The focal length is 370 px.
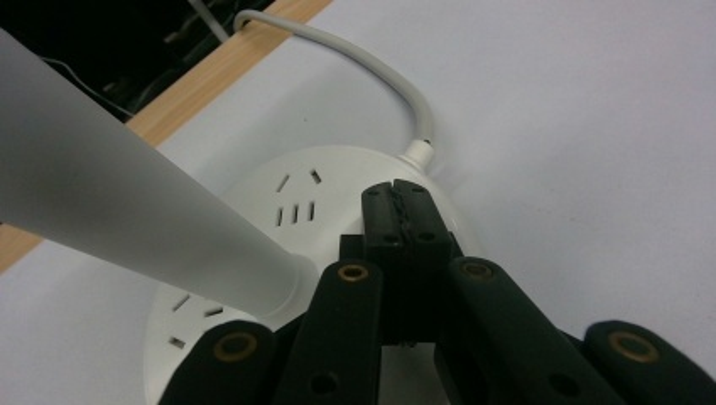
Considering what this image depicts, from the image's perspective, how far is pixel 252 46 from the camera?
11.17 inches

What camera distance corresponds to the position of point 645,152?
0.12m

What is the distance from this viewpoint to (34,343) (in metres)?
0.19

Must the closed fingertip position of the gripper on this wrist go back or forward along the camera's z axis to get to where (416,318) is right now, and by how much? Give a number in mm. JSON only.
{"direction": "back", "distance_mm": 33}

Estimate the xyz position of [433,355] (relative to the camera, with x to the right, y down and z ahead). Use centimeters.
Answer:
(1.8, 3.7, 8.8)

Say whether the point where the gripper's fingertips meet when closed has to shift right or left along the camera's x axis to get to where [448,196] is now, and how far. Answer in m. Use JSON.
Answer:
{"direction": "right", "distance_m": 0.026}

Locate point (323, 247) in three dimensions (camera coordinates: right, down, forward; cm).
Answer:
(-1.1, 1.4, 11.8)

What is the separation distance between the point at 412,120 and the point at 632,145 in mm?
85

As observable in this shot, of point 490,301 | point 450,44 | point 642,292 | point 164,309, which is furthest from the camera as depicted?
point 450,44

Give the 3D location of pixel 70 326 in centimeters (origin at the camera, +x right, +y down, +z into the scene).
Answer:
(-14.9, 6.4, 18.8)

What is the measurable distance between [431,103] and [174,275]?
0.439 ft

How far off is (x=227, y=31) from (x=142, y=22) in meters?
0.31

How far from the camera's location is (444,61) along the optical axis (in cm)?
18.1

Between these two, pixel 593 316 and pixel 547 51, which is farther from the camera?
pixel 547 51

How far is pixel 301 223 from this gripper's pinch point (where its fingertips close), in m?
0.03

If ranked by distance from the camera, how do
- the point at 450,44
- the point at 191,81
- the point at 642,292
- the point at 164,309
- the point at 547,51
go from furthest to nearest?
the point at 191,81 > the point at 450,44 > the point at 547,51 > the point at 164,309 > the point at 642,292

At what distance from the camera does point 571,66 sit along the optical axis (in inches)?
6.00

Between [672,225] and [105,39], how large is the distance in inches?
70.62

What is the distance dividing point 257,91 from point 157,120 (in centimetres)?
11.6

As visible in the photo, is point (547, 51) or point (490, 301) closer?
point (490, 301)

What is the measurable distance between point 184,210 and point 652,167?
0.468 feet

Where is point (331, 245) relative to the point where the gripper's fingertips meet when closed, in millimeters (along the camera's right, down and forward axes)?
(-18, 6, 2)

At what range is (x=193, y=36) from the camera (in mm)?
1512

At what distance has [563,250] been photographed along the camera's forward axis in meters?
0.12

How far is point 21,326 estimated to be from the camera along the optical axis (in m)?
0.20

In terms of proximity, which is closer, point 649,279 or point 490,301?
point 490,301

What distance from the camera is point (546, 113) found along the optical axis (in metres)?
0.15
